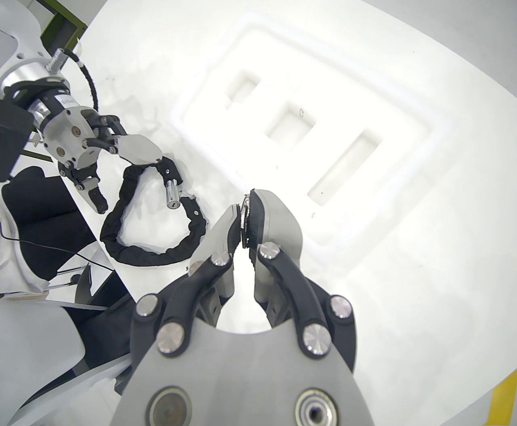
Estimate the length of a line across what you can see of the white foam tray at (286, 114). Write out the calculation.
True size ≈ 19.3 cm
Edge pixels: (251, 188), (357, 60)
Size in the image = √((357 - 251)² + (188 - 60)²) = 166 px
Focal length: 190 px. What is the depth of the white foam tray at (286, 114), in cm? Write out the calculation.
Distance = focal length · true size / size in the image = 190 · 19.3 / 166 = 22.1 cm
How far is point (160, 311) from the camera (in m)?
0.069
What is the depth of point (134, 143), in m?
0.230
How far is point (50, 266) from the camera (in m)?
0.605
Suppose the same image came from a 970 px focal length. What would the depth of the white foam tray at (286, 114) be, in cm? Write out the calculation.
Distance = focal length · true size / size in the image = 970 · 19.3 / 166 = 112.8 cm
